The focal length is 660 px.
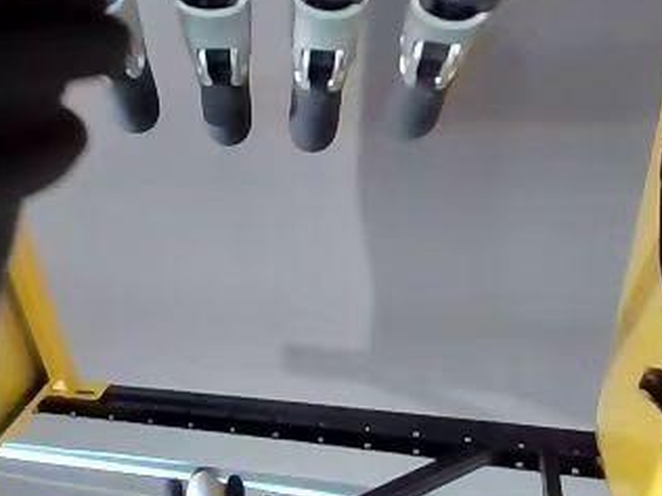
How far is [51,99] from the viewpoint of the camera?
6.9 centimetres

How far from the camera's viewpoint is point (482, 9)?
14.8 centimetres

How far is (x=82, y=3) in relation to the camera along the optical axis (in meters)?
0.068

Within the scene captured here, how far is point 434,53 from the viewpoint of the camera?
0.573 feet

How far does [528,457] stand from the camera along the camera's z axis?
714 mm
